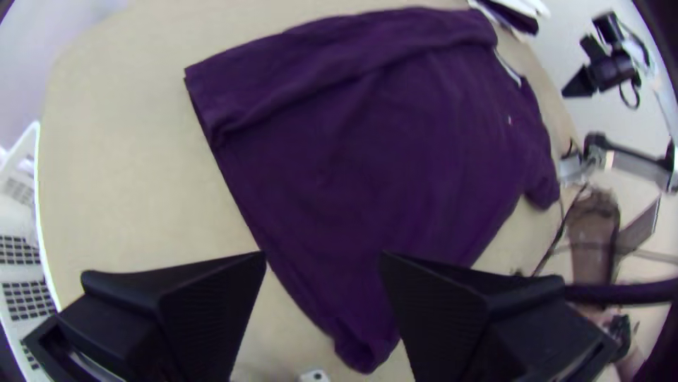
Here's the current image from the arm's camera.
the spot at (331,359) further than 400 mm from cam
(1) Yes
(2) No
(2)
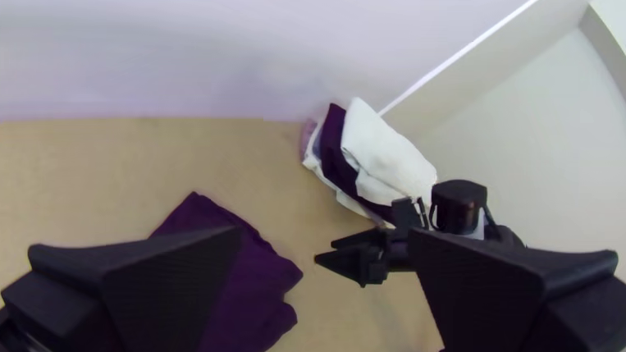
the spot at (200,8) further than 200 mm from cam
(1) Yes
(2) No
(1)
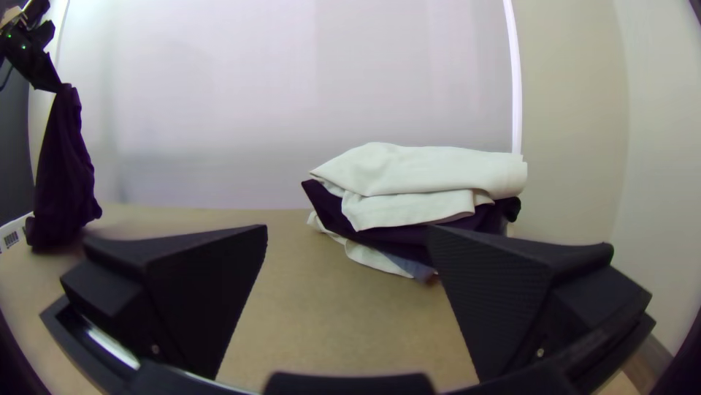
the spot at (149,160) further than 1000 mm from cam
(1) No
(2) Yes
(1)
